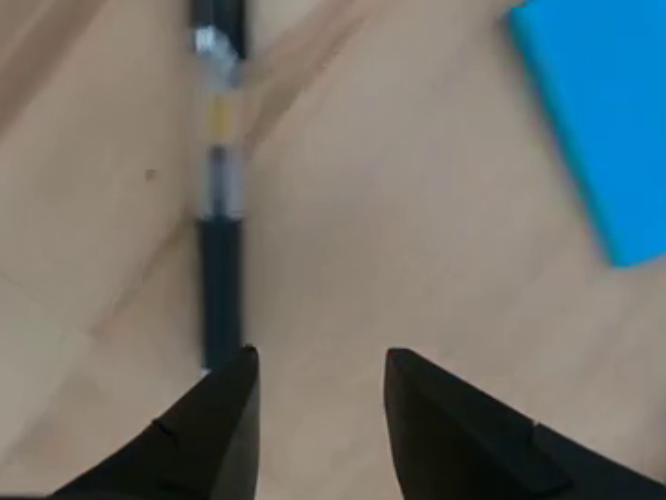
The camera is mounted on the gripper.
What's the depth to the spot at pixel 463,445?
approx. 2.9 in
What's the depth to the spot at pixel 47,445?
approx. 5.9 in
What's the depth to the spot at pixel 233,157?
approx. 5.7 in
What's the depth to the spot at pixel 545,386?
approx. 7.1 in
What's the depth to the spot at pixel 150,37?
approx. 5.5 in
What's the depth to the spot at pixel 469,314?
approx. 6.7 in
